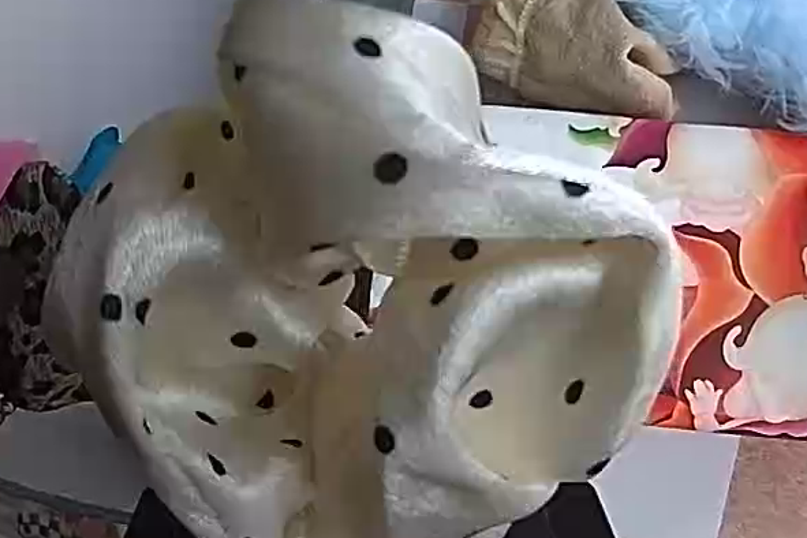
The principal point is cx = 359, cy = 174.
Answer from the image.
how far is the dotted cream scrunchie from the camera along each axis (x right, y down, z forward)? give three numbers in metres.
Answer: [-0.002, 0.027, 0.082]
